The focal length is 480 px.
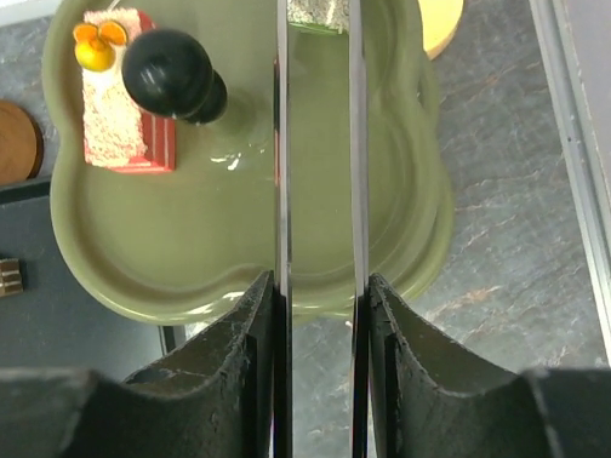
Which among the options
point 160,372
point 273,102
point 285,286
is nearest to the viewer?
point 160,372

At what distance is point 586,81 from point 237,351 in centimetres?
49.7

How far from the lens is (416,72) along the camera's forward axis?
0.202 m

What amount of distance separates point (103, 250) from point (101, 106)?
0.225ft

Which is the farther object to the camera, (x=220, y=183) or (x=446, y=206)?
(x=446, y=206)

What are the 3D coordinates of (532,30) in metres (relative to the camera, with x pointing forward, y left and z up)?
(0.454, -0.224, 0.196)

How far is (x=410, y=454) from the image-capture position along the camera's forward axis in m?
0.068

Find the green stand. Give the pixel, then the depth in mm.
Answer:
[221, 261], 218 mm

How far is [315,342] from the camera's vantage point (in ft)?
1.524

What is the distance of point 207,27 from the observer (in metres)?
0.222

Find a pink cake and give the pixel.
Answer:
(124,103)

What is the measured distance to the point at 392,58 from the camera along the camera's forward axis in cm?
20.4

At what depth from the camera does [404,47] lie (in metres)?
0.201

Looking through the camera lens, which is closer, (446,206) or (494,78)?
(446,206)

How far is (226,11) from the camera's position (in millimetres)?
222

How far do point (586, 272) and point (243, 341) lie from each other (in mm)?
440

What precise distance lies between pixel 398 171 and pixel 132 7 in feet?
0.479

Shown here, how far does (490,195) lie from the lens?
0.450 meters

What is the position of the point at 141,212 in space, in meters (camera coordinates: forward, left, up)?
(0.230, 0.078, 0.008)
